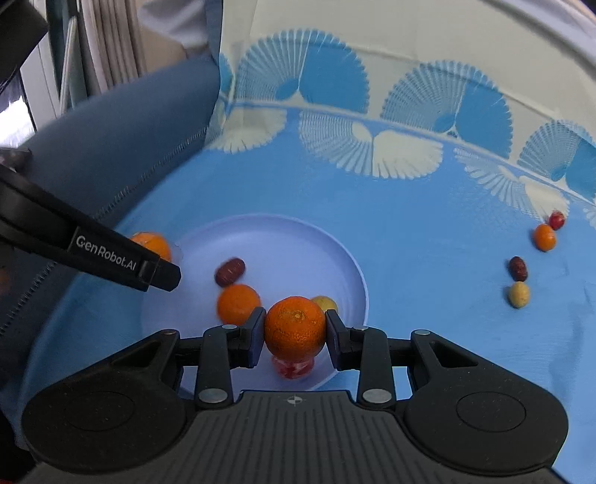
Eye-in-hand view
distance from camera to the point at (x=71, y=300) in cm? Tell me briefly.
Close to 23.2 cm.

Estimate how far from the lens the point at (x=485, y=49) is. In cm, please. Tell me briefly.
32.0 cm or so.

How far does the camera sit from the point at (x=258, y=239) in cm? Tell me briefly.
Looks like 29.5 cm.

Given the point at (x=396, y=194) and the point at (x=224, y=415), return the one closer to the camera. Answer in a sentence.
That would be the point at (x=224, y=415).

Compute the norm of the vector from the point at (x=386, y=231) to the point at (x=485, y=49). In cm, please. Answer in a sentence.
I get 42.3 cm.

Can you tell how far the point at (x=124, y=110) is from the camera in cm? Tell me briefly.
Estimated at 30.9 cm.

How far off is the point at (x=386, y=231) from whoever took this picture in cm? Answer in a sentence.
That's 31.9 cm.

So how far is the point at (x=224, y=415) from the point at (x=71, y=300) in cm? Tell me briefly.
About 29.9 cm, straight-line.

